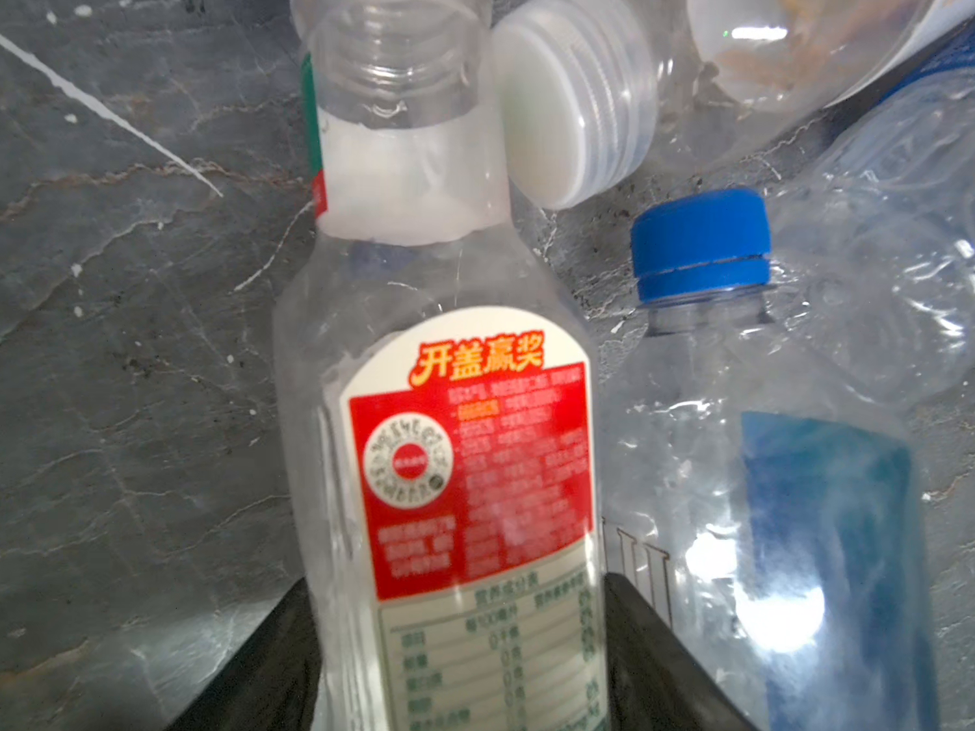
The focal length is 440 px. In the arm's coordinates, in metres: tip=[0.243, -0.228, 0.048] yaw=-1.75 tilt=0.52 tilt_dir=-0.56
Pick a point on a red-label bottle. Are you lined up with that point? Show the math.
Red-label bottle: pixel (468, 461)
Going straight down, the gripper lands at: (459, 611)
Offset right in the picture ≈ -0.004 m
Offset up in the picture ≈ 0.036 m
Picture right, in the arm's axes = (cos(yaw), sin(yaw)) = (cos(-1.75), sin(-1.75)) = (-0.178, -0.984)
Picture up, in the arm's axes = (-sin(yaw), cos(yaw)) = (0.984, -0.178)
Move = offset right * picture right + offset up * picture up = -0.004 * (-0.178, -0.984) + 0.036 * (0.984, -0.178) = (0.036, -0.002) m
Target = tip + move = (0.243, -0.228) + (0.036, -0.002) = (0.279, -0.230) m
Distance to move = sqrt(0.036^2 + (-0.002)^2) = 0.036 m
Lined up (within 0.02 m)? 0.036 >= 0.02, so no
